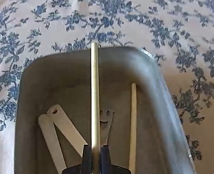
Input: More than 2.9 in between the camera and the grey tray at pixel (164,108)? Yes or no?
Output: yes
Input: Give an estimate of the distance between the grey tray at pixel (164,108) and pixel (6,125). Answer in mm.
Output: approx. 162 mm
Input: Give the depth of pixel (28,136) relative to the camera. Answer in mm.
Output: approx. 155 mm
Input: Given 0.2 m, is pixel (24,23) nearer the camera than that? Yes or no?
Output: no
